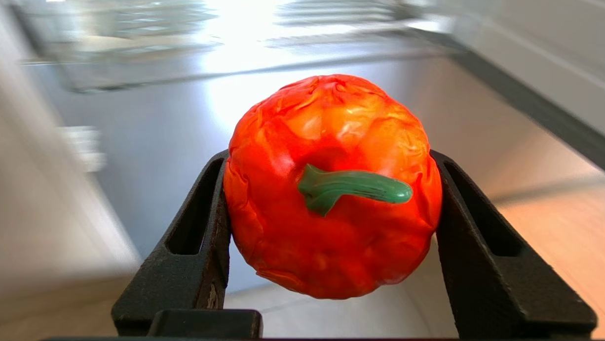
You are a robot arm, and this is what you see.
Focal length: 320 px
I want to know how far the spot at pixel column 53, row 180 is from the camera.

Depth: 24.1in.

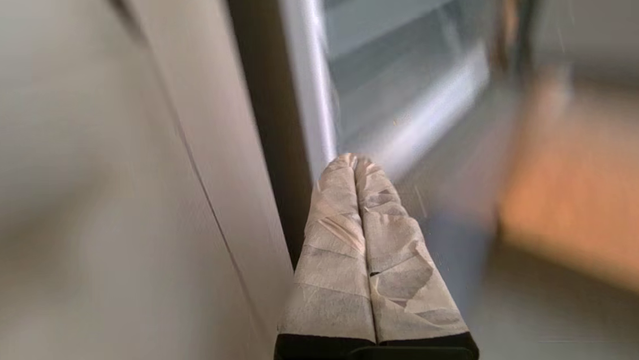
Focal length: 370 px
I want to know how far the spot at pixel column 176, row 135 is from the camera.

Depth: 9.5in.

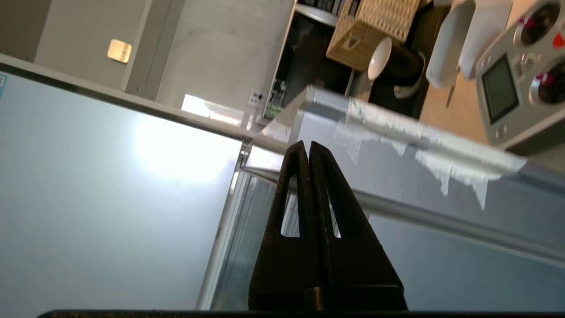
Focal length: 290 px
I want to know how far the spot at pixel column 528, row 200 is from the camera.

Depth: 8.9in.

